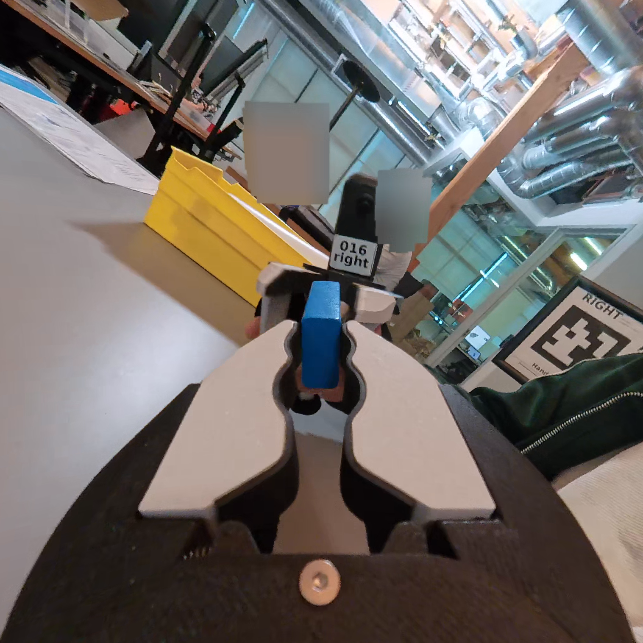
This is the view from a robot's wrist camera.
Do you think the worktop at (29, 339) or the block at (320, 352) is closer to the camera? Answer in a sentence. Pretty sure it's the block.
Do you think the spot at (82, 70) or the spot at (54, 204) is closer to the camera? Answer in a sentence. Pretty sure it's the spot at (54, 204).
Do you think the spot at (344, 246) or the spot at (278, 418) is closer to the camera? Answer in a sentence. Pretty sure it's the spot at (278, 418).
